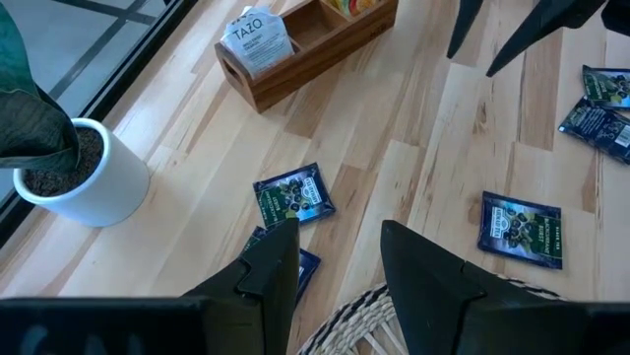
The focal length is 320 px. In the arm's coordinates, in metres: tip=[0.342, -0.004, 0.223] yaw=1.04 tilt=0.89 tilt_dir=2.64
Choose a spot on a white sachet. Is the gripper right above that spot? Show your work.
White sachet: pixel (254, 38)
Spot straight below the gripper: (337, 321)
Error right in the image ≈ -0.088 m
Error up in the image ≈ 0.289 m
Image right, in the arm's axes = (cos(yaw), sin(yaw)) = (cos(1.04), sin(1.04)) = (0.506, 0.862)
Image up, in the arm's axes = (-sin(yaw), cos(yaw)) = (-0.862, 0.506)
Move = error right · image right + error up · image up = -0.088 · (0.506, 0.862) + 0.289 · (-0.862, 0.506) = (-0.294, 0.070) m
Target = tip + move = (0.342, -0.004) + (-0.294, 0.070) = (0.048, 0.066) m
Distance to move = √((-0.294)² + 0.070²) = 0.302 m
Lined up (within 0.02 m)? 0.302 ≥ 0.02, so no
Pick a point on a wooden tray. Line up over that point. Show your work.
Wooden tray: pixel (274, 84)
Spot straight below the gripper: (337, 321)
Error right in the image ≈ -0.070 m
Error up in the image ≈ 0.263 m
Image right, in the arm's axes = (cos(yaw), sin(yaw)) = (cos(1.04), sin(1.04)) = (0.506, 0.862)
Image up, in the arm's axes = (-sin(yaw), cos(yaw)) = (-0.862, 0.506)
Move = error right · image right + error up · image up = -0.070 · (0.506, 0.862) + 0.263 · (-0.862, 0.506) = (-0.262, 0.073) m
Target = tip + move = (0.342, -0.004) + (-0.262, 0.073) = (0.080, 0.069) m
Distance to move = √((-0.262)² + 0.073²) = 0.272 m
Lined up before the move (within 0.02 m)? 0.272 ≥ 0.02, so no
